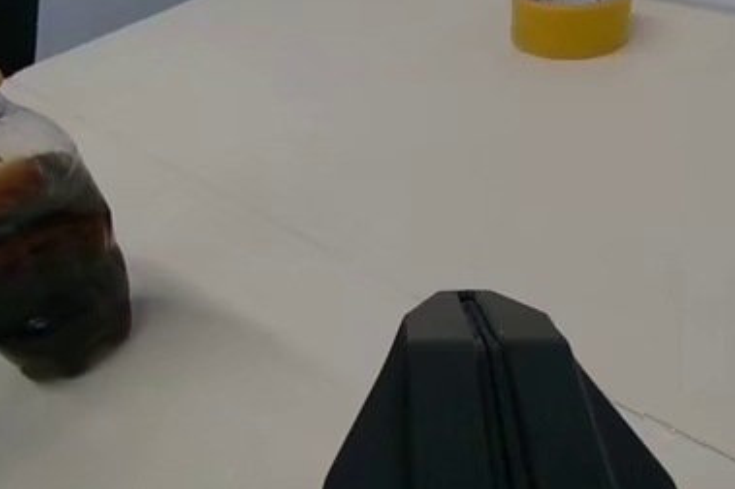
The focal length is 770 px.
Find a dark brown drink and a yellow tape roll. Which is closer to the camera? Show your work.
Dark brown drink: at (28, 224), depth ≈ 30.0 cm
Yellow tape roll: at (571, 10), depth ≈ 52.9 cm
Compare the depths: 30.0 < 52.9
Closer to the camera: dark brown drink
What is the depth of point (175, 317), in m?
0.371
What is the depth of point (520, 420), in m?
0.068
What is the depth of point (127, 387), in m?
0.338
